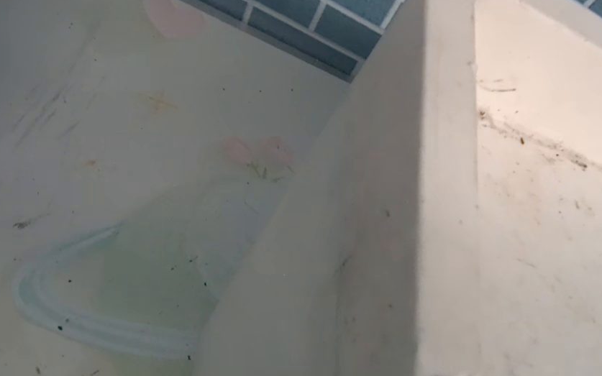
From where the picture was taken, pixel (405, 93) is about 11.0 centimeters away.
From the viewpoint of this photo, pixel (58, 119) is 37.9 centimeters away.
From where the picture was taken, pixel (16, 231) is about 33.3 centimeters away.
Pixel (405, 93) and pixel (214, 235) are 28.1 centimeters apart.
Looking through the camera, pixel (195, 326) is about 33.7 centimeters away.
